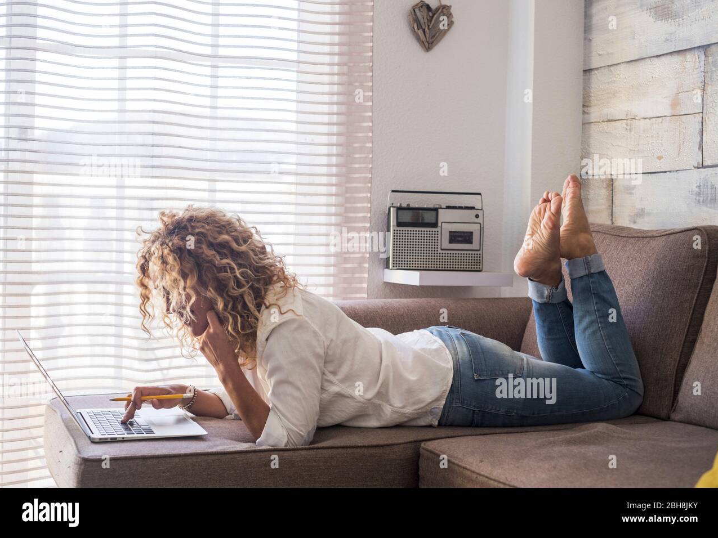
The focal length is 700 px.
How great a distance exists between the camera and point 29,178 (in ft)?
7.46

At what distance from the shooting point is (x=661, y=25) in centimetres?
244

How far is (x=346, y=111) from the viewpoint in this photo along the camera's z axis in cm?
264

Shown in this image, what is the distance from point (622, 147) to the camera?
2608 millimetres

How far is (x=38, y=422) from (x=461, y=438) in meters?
1.47

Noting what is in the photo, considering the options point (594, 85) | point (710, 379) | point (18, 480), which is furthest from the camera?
point (594, 85)

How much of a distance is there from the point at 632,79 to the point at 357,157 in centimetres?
105

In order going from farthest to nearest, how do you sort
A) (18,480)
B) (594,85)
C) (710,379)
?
(594,85)
(18,480)
(710,379)

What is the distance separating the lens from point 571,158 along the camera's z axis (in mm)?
2774

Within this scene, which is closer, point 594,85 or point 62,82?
point 62,82

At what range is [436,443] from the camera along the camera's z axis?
1.53 metres

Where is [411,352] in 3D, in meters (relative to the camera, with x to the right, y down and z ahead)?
(0.13, 0.20, 1.68)

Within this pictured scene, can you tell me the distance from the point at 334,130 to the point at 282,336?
1.36 meters

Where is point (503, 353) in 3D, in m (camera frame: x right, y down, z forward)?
(0.35, 0.21, 1.71)

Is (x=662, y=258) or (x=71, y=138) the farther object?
(x=71, y=138)

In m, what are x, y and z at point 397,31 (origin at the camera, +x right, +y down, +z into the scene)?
(0.15, -0.91, 2.68)

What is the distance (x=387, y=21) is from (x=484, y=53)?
1.38ft

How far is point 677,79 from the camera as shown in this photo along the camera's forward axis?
7.82ft

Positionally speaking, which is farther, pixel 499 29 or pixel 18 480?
pixel 499 29

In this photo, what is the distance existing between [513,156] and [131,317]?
62.3 inches

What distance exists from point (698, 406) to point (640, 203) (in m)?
1.01

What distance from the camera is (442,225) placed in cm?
259

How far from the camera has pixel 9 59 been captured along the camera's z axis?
2244mm
